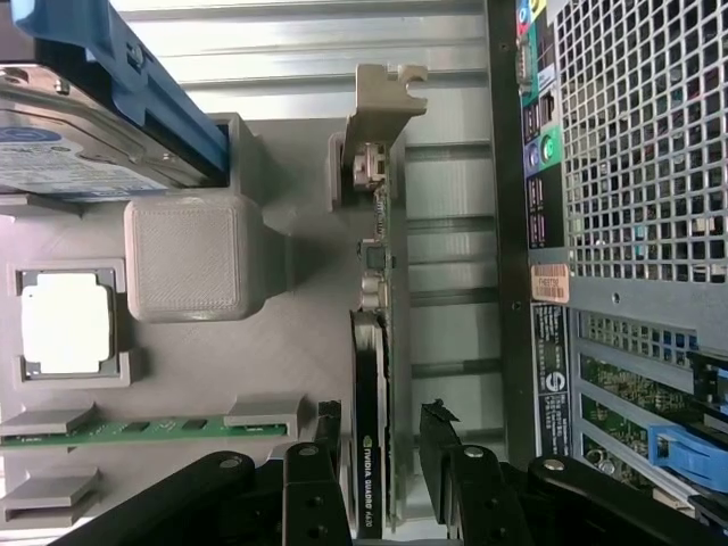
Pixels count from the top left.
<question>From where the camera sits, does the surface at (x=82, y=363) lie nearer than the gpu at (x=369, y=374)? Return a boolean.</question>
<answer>False</answer>
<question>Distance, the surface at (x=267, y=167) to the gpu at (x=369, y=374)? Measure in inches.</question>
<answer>5.1 inches</answer>
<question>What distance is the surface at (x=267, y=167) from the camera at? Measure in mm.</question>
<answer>238 millimeters</answer>
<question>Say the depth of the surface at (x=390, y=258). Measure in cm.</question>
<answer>16.0 centimeters</answer>
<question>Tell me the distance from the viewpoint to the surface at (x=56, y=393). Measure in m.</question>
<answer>0.232 meters</answer>
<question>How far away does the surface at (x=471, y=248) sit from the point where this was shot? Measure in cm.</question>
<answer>24.9 centimeters</answer>
